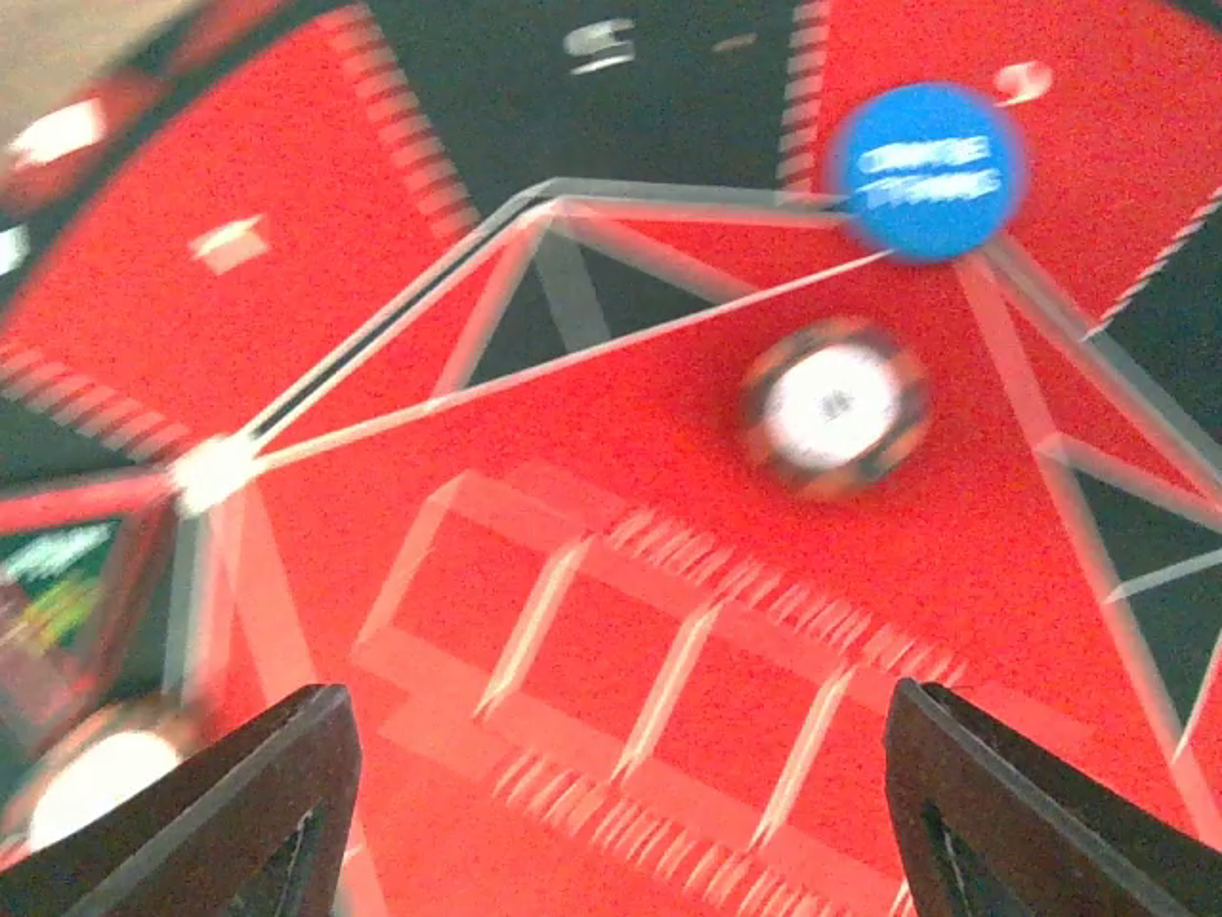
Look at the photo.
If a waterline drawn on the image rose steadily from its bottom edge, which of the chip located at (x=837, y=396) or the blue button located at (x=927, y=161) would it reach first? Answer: The chip.
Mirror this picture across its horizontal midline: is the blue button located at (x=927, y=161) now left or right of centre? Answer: Right.
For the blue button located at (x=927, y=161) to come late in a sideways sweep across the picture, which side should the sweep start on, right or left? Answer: Left.
